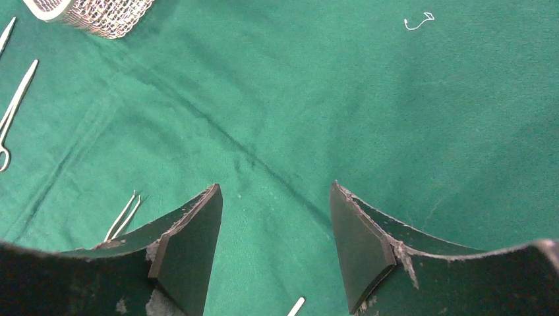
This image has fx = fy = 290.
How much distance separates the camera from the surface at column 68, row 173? The depth is 12.0in.
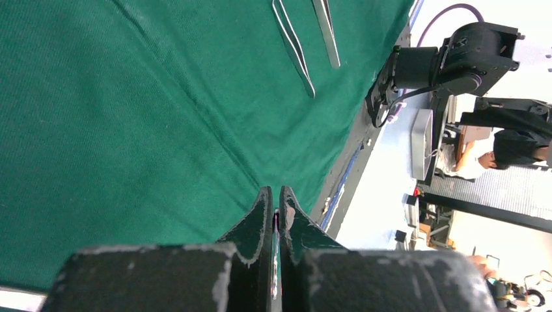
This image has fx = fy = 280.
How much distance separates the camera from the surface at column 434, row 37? The depth is 24.8in.
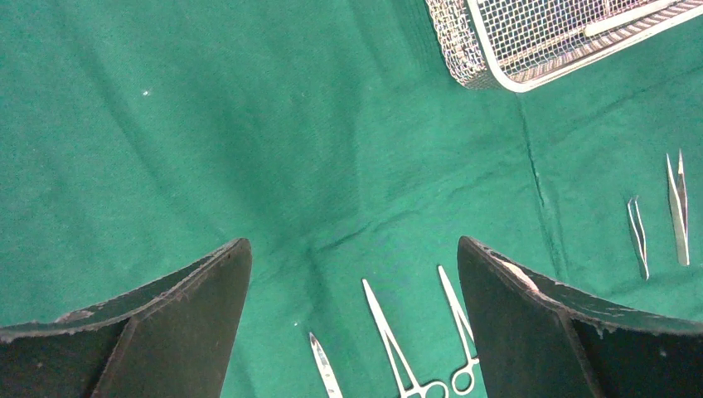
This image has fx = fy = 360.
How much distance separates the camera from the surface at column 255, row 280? The depth is 11.4in.
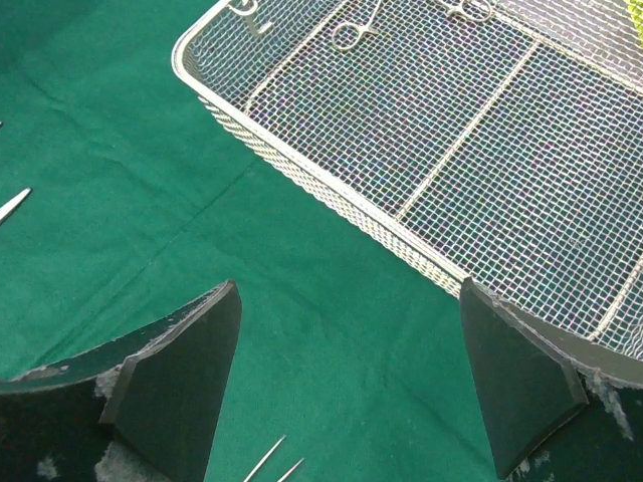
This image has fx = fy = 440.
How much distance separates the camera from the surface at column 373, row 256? The depth is 11.9in.
